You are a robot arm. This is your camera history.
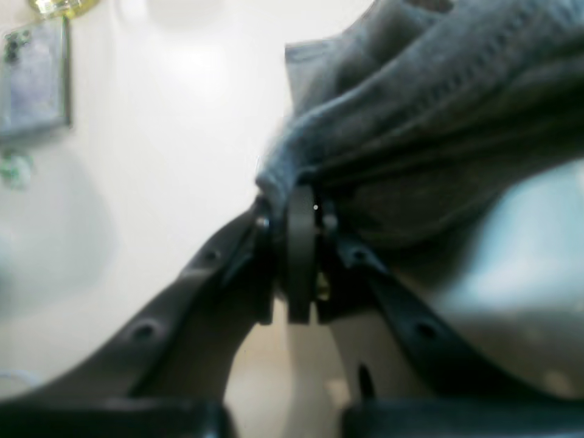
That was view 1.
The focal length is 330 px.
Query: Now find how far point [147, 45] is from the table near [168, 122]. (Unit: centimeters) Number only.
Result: 10
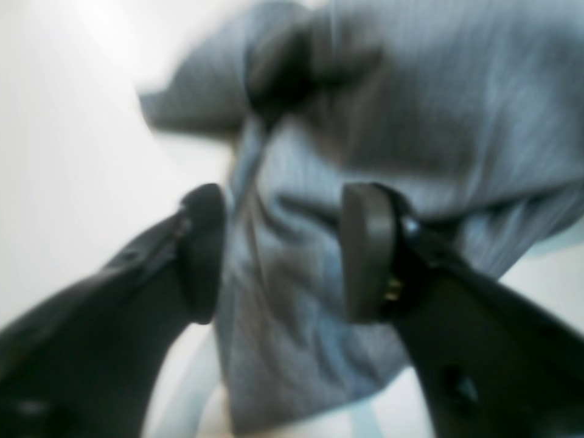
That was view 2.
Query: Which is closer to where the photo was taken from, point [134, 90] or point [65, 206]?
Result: point [65, 206]
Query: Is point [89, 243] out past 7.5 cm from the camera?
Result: yes
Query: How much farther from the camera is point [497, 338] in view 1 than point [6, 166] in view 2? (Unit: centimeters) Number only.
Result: 4
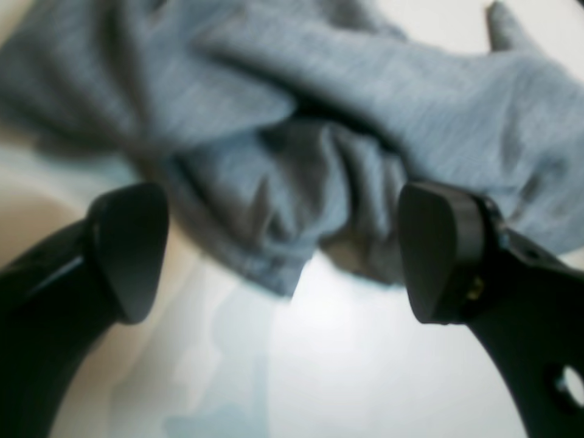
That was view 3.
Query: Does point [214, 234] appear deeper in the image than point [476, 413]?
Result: no
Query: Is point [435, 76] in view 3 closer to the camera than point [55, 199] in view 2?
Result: no
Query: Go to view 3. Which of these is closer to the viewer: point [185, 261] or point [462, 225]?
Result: point [462, 225]
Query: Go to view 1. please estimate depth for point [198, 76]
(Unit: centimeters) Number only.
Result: 32
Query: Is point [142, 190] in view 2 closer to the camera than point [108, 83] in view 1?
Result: yes
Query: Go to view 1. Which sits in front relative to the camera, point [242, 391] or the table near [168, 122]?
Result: point [242, 391]
